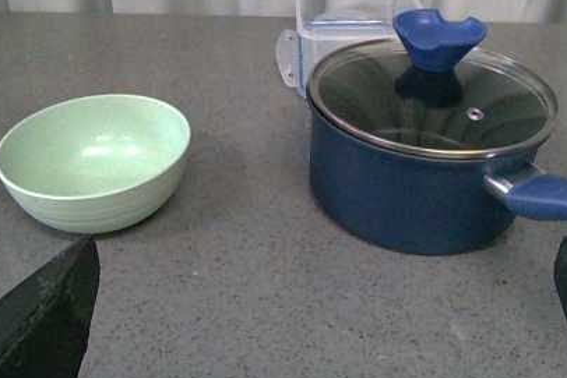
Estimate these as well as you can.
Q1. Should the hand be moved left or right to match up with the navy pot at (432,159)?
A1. Right

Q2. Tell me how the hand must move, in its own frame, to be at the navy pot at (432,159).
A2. Right 3.4in / down 4.3in / forward 7.6in

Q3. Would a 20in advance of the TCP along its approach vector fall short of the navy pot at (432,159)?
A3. No

